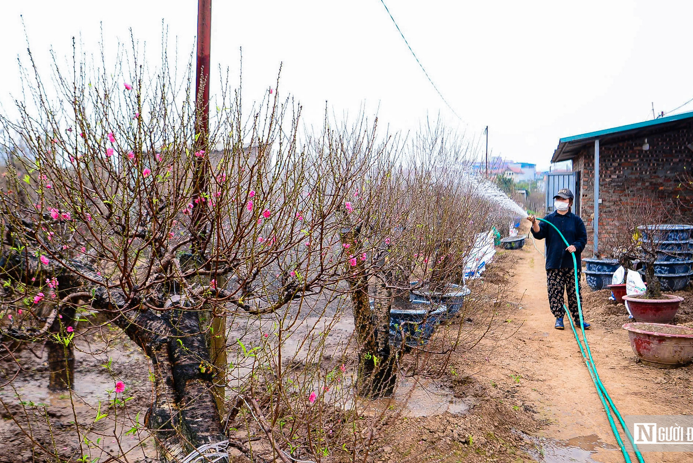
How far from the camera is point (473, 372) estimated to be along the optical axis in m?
5.87

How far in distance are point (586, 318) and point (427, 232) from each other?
165 inches

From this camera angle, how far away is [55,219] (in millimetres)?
2882

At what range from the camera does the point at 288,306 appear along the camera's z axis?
3023mm

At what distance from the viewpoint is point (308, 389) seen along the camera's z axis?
12.8 feet

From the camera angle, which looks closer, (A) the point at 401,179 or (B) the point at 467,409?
(B) the point at 467,409

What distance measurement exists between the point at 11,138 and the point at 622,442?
16.3ft

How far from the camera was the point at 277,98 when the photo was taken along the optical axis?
9.14ft

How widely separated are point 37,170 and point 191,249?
0.99m

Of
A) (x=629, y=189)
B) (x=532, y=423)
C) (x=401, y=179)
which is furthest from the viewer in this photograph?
(x=629, y=189)

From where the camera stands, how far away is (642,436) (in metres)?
4.21

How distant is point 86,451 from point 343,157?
3.77 meters

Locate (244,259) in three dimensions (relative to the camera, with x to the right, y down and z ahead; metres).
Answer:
(-0.57, 0.16, 2.64)

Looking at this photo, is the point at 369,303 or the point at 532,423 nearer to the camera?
the point at 532,423

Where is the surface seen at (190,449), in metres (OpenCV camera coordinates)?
(-0.92, 1.27, 2.78)

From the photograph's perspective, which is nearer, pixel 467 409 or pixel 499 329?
pixel 467 409

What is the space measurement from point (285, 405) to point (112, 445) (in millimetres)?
2243

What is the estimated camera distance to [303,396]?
305cm

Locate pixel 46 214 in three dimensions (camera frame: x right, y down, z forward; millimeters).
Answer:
(-1998, -113, 3052)

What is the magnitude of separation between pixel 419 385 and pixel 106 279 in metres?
3.54

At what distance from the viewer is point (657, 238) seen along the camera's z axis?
30.6 ft

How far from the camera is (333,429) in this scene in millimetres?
3639

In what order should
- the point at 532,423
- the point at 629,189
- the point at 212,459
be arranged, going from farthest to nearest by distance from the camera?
the point at 629,189, the point at 532,423, the point at 212,459
